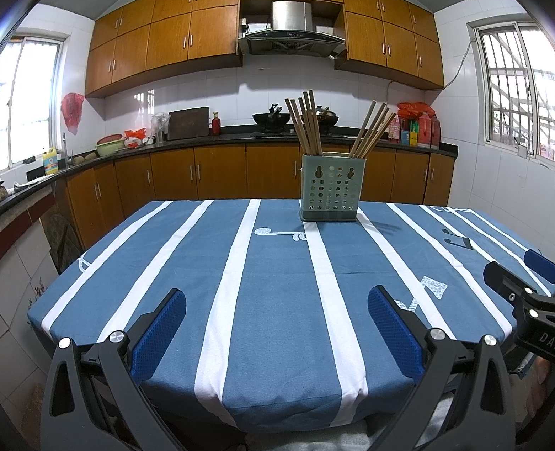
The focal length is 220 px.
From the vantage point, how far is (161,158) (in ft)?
4.74

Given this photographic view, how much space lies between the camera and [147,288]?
26.1 cm

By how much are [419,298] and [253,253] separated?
0.27m

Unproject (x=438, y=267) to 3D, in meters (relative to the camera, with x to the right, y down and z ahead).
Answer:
(0.281, 0.074, 0.304)

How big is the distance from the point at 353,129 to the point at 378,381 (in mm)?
2226

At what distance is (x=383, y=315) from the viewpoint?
88mm

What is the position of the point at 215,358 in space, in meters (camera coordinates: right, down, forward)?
(-0.061, 0.129, 0.179)

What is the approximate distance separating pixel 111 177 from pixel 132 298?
1.72 m

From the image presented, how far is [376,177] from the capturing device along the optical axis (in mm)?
1607

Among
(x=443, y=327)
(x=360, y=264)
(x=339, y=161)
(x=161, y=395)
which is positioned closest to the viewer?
(x=161, y=395)

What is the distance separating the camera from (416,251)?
0.35 m

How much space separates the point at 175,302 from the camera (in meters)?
0.10

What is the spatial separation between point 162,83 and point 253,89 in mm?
957

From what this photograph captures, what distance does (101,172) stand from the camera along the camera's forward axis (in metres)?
1.26

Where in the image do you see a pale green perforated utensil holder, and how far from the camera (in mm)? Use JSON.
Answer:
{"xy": [329, 187], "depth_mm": 449}

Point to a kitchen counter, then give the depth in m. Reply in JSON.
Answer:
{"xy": [208, 140], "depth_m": 1.434}

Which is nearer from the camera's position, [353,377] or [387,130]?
[353,377]

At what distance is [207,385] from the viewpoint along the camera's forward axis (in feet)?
0.49

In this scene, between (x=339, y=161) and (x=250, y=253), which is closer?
(x=250, y=253)
